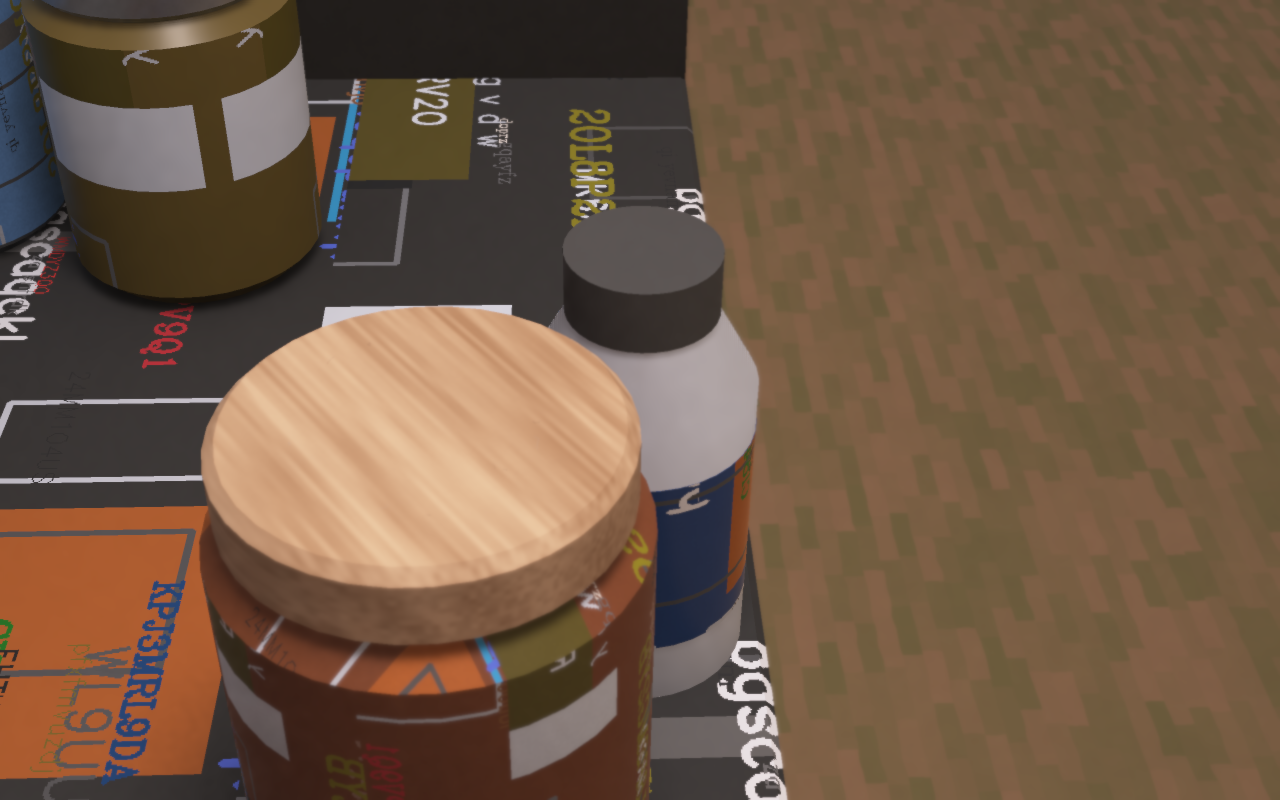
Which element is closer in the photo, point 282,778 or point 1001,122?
point 282,778

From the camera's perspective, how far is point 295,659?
0.24 meters

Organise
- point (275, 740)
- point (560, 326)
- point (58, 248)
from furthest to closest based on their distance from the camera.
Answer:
point (58, 248) → point (560, 326) → point (275, 740)

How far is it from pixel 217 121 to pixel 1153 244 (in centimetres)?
164.8

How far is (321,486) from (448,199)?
0.28m

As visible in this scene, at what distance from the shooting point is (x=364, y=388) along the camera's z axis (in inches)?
10.02

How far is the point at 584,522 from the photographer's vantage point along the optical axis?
233 mm

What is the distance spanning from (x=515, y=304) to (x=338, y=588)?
24.3 cm

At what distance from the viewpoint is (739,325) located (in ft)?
5.82

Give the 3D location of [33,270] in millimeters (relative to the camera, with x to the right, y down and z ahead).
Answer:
(-172, -37, 471)

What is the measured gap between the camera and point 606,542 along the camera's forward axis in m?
0.24

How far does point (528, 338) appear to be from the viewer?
0.871 feet

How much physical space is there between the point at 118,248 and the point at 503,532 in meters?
0.25

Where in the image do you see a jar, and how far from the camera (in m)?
(432, 565), 0.224 m

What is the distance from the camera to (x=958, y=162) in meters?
2.05

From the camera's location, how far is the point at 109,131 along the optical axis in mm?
421

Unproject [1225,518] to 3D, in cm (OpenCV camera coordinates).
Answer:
(54.3, 11.0, 154.4)

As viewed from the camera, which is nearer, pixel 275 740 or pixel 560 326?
pixel 275 740
